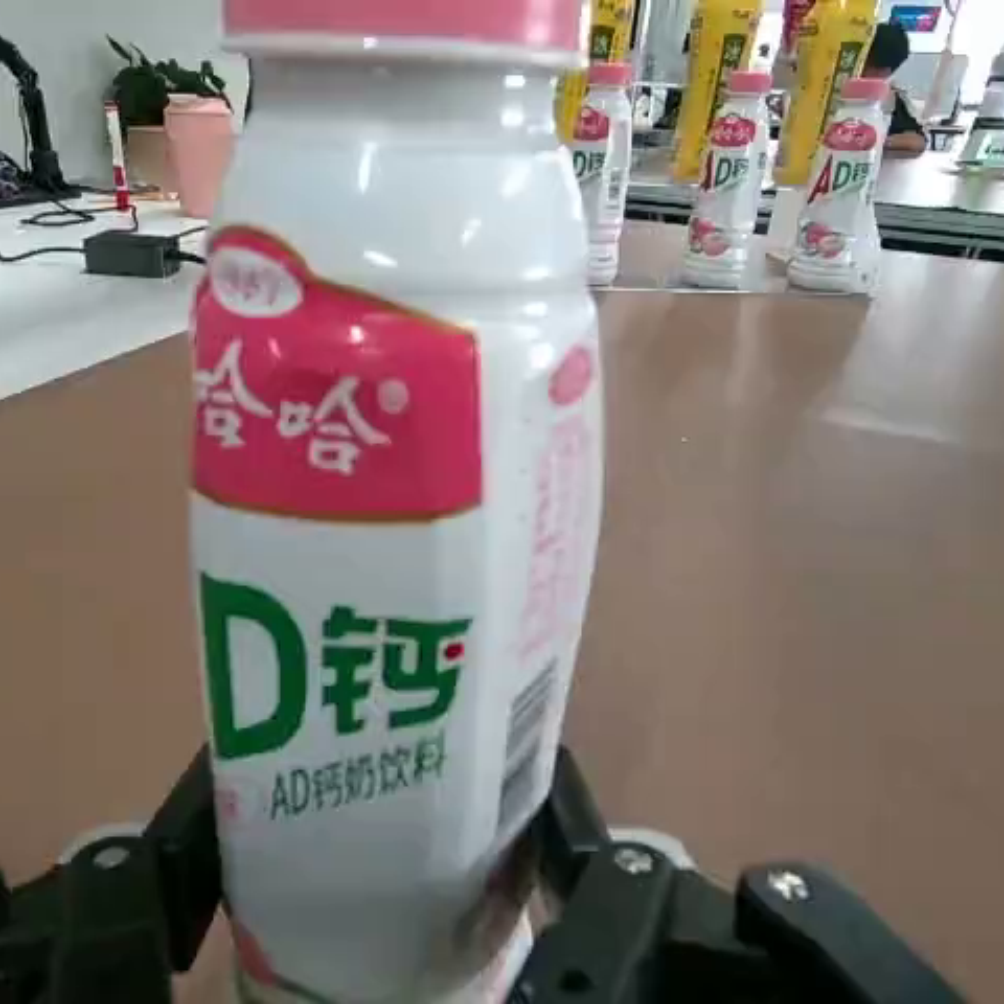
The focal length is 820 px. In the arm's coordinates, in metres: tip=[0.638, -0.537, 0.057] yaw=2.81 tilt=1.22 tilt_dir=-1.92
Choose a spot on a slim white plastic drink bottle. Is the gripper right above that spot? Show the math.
Slim white plastic drink bottle: pixel (396, 503)
Spot straight below the gripper: (388, 967)
Gap right in the picture ≈ 0.003 m
Gap up in the picture ≈ -0.041 m (measured in the arm's xy plane; from this camera angle, the point appears above the landing spot)
Picture right, in the arm's axes = (cos(yaw), sin(yaw)) = (cos(2.81), sin(2.81)) = (-0.946, 0.326)
Picture up, in the arm's axes = (-sin(yaw), cos(yaw)) = (-0.326, -0.946)
Move = gap right × picture right + gap up × picture up = 0.003 × (-0.946, 0.326) + (-0.041) × (-0.326, -0.946) = (0.011, 0.040) m
Target = tip + move = (0.638, -0.537) + (0.011, 0.040) = (0.649, -0.497) m
Distance to move = √(0.011² + 0.040²) = 0.041 m
Lined up (within 0.02 m)? 0.041 ≥ 0.02, so no
